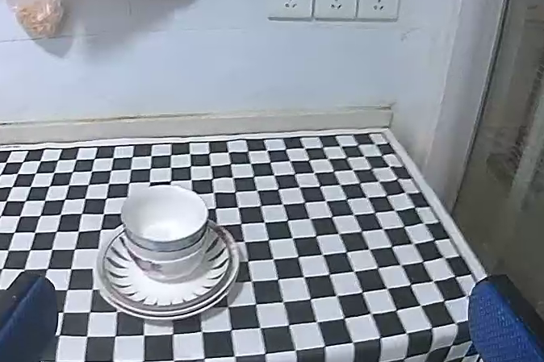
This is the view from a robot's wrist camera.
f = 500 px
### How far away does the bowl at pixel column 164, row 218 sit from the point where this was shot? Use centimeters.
Close to 66.9 centimeters.

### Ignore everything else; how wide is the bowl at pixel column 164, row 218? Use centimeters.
Just about 11.6 centimeters.

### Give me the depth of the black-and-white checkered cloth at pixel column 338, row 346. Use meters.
0.631 meters, roughly.

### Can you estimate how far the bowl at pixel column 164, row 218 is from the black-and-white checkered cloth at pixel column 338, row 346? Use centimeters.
Roughly 29.5 centimeters in a straight line.

